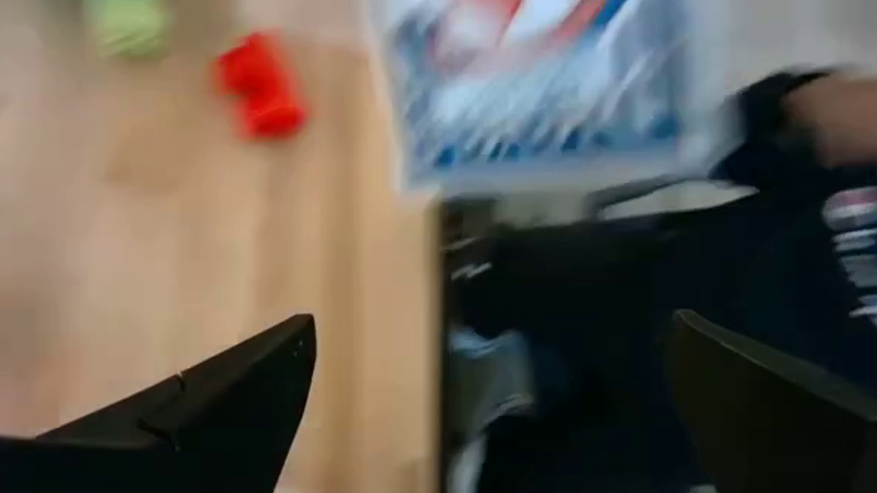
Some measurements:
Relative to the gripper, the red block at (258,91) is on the left.
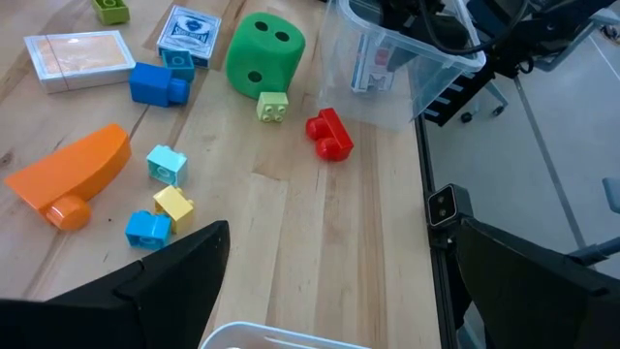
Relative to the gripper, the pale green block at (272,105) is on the left.
